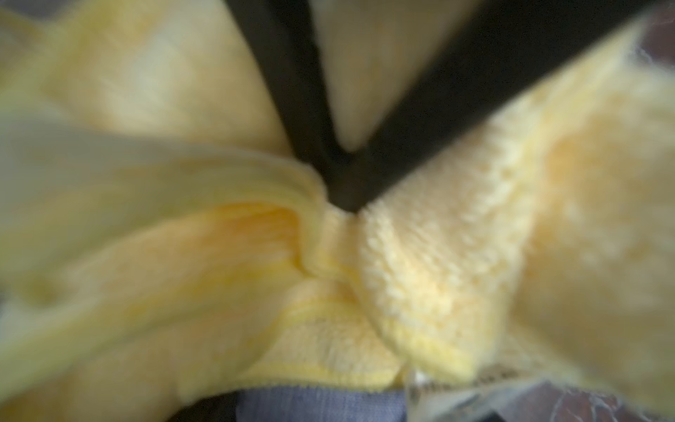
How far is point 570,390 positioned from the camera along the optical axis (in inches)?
3.48

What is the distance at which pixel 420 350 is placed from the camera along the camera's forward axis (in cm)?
4.5

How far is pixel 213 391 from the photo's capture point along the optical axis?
2.49 inches

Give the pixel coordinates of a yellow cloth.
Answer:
(438, 256)

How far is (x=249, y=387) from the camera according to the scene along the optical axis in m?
0.068

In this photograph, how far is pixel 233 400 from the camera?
74 mm

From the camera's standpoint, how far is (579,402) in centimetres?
8.8

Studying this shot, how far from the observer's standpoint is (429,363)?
0.045 meters

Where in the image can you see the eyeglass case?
(317,403)
